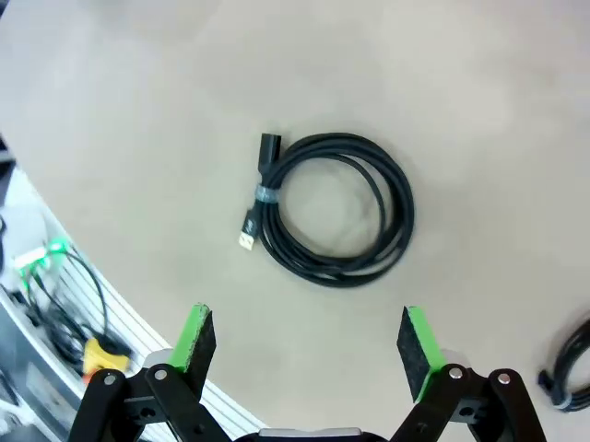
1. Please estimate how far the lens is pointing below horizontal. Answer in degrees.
73
